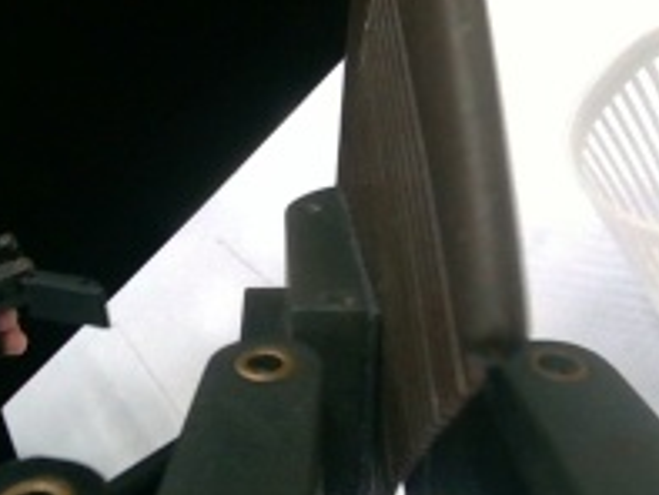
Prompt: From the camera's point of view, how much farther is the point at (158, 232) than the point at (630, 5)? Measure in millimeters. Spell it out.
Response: eight hundred twenty-three millimetres

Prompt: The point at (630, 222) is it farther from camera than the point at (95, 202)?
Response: no

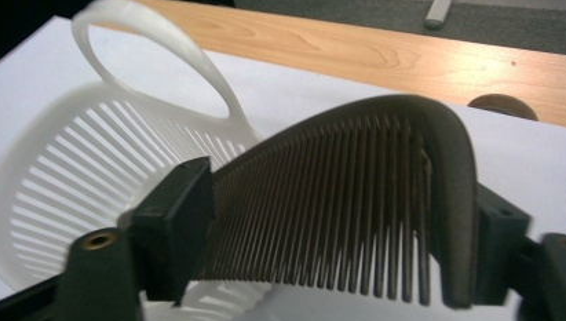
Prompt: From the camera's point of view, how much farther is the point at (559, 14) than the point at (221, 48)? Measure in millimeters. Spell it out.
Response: seven hundred thirty-four millimetres

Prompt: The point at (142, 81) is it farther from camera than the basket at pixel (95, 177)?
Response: yes

